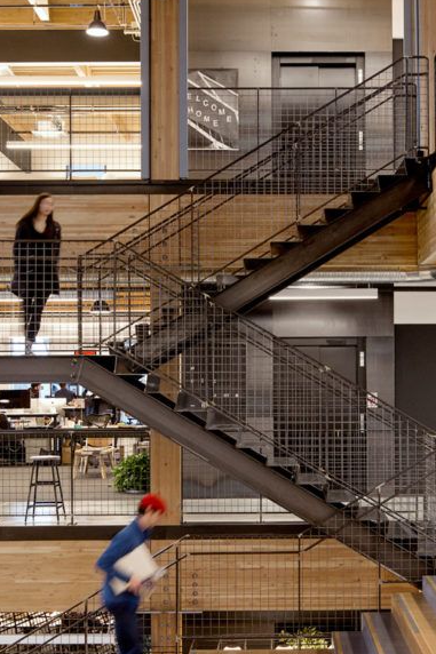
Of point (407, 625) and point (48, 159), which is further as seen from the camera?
point (48, 159)

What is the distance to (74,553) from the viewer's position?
11.1 meters

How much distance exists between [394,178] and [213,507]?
468 centimetres

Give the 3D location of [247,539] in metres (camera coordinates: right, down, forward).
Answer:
(0.35, 2.48, 11.20)

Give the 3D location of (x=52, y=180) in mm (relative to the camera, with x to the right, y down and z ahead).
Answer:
(-2019, -1789, 11678)

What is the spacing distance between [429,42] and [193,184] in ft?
10.7

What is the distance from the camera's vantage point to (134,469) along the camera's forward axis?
12.3m

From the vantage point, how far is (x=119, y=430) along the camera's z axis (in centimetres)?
1130

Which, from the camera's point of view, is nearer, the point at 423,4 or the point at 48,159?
the point at 423,4

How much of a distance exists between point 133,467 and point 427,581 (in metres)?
4.70

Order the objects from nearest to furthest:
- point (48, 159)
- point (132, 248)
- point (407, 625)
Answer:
point (407, 625)
point (132, 248)
point (48, 159)

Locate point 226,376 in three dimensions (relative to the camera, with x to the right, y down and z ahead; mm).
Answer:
(95, 588, 11327)

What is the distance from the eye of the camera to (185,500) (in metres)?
12.0

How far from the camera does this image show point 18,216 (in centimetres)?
1162

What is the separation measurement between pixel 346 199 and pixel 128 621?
633cm

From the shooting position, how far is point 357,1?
1389cm

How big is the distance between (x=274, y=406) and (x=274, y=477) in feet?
12.2

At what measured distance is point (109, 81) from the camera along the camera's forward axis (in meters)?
17.4

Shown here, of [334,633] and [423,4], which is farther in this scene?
[423,4]

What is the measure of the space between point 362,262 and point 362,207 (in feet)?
5.00

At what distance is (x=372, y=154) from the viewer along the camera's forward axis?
43.5 ft

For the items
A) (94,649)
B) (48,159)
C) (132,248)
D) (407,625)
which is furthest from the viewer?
(48,159)

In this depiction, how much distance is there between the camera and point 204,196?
446 inches
